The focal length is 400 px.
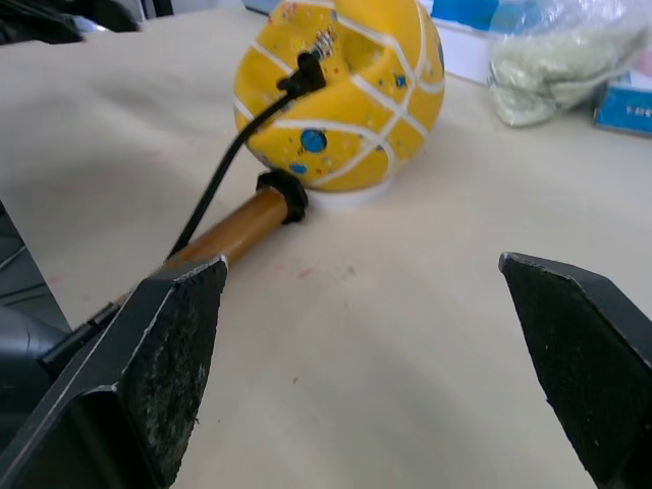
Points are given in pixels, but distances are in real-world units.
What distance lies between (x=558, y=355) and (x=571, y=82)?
1.447 feet

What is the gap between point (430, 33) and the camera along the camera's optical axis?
27.2 cm

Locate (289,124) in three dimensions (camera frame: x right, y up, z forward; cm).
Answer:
(-2.4, 7.6, 26.6)

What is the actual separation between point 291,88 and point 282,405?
221 mm

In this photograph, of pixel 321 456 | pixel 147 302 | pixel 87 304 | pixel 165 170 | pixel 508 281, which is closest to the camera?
pixel 147 302

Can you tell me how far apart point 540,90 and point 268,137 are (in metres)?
0.324

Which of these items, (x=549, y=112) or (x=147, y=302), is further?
(x=549, y=112)

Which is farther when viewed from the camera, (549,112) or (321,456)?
(549,112)

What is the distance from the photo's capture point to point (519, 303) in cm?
9.3

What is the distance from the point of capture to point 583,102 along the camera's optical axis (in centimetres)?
43.8

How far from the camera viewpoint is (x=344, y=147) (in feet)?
0.889

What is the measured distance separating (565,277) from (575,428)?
0.028 meters

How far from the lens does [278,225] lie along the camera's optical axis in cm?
29.5

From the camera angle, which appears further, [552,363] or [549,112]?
[549,112]

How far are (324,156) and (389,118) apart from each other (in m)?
0.050

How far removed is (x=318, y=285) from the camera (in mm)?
271

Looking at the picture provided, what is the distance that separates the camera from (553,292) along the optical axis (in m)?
0.079

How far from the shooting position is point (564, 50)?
406 mm

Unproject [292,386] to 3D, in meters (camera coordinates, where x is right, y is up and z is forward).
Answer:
(-0.018, -0.079, 0.217)

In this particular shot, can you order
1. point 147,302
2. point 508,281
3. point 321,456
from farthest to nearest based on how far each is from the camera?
point 321,456 > point 508,281 > point 147,302

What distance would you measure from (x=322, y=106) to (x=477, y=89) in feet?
1.140

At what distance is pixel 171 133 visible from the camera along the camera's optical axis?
16.83 inches

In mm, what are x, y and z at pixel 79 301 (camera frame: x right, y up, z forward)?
(-161, -40, 261)
